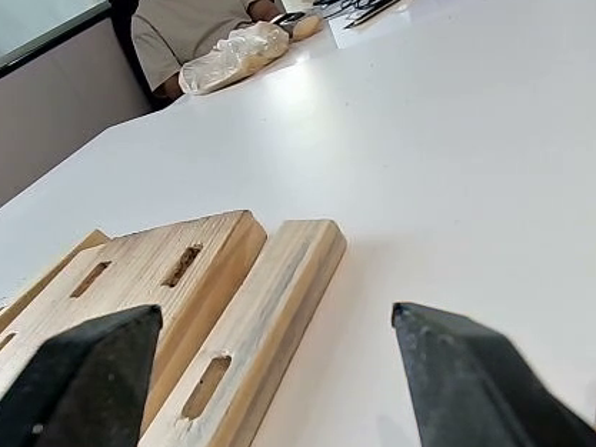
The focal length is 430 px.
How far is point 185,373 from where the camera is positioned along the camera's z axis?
0.17m

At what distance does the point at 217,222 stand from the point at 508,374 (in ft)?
0.65

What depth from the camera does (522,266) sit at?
16.8 centimetres

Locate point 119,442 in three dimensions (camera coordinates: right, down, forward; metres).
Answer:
(-0.034, 0.041, 0.076)

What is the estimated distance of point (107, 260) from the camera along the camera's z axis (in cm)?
27.0

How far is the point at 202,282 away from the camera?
0.20 meters

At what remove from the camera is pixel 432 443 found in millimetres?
78

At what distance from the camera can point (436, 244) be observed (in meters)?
0.20

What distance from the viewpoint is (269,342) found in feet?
0.55

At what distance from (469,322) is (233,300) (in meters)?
0.14

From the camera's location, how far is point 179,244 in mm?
243

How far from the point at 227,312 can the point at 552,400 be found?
0.505 feet

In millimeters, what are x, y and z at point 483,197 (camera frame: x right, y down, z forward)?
(88, -11, 211)

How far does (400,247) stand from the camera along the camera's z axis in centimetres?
20.9

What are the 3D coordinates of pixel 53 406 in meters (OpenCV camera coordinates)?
(-0.035, 0.026, 0.058)

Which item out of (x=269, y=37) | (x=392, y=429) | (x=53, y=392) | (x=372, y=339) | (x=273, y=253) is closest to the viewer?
(x=53, y=392)

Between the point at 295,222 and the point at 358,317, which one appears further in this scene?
the point at 295,222

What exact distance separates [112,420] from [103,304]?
0.17m

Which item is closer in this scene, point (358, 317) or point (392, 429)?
point (392, 429)

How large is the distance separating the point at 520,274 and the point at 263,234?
13.1 centimetres

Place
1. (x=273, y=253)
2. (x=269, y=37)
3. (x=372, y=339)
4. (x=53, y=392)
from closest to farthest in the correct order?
(x=53, y=392), (x=372, y=339), (x=273, y=253), (x=269, y=37)

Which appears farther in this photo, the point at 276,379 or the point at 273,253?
the point at 273,253
